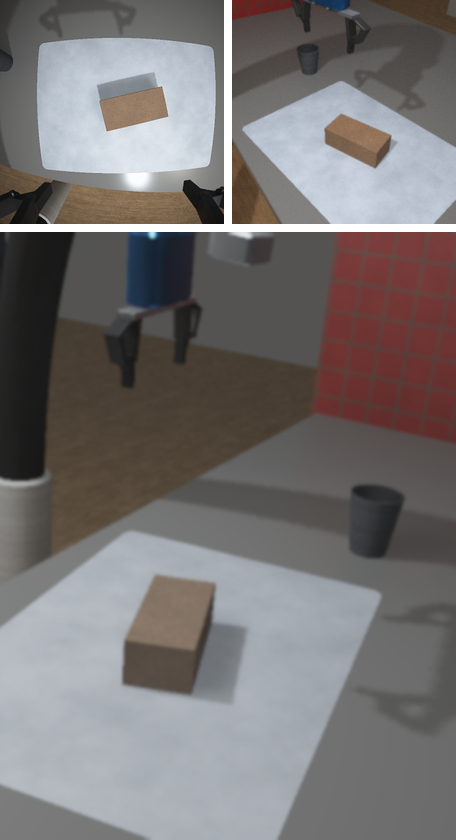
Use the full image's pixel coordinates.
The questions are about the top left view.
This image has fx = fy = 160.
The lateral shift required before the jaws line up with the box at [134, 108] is 3.5 cm right.
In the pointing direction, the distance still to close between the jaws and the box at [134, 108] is 21.1 cm.
